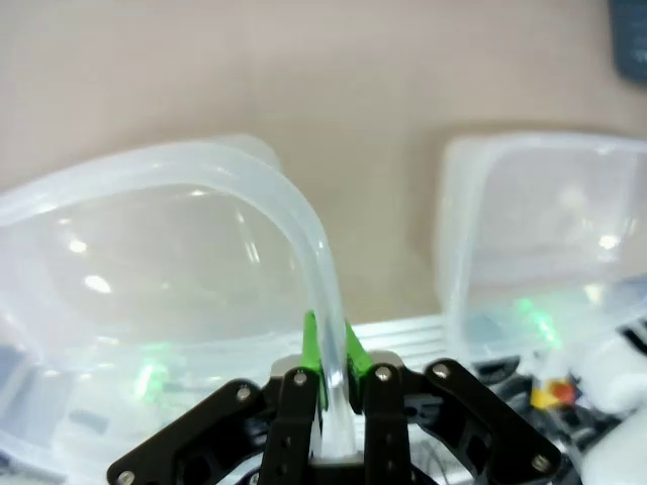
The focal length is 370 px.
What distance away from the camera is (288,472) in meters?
0.076

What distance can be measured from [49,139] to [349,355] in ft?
1.147

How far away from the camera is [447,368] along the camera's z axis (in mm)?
114

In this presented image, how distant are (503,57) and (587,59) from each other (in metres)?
0.114

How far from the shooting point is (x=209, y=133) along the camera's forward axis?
0.298 meters

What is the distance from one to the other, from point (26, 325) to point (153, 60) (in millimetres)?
389

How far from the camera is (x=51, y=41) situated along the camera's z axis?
0.236 m

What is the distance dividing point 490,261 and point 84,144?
439 mm

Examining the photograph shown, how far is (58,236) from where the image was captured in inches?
12.84

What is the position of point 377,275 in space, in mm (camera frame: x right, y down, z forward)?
(56, 26, 379)

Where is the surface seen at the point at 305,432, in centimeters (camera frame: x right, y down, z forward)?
(-0.5, 4.8, 8.9)

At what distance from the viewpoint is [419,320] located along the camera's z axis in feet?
1.354

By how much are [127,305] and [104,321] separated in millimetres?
47

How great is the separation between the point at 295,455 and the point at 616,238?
0.511 m

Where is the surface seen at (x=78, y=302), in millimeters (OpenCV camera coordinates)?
(-291, 62, 366)

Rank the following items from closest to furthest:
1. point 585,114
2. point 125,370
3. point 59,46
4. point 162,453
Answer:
point 162,453
point 59,46
point 585,114
point 125,370

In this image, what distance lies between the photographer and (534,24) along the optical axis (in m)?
0.264

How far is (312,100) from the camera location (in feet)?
0.961

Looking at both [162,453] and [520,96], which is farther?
[520,96]

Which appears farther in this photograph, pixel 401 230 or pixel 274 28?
pixel 401 230

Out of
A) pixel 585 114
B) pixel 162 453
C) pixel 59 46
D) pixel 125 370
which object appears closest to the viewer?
pixel 162 453

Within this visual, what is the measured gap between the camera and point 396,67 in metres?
0.283

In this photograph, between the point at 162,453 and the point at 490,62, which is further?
the point at 490,62
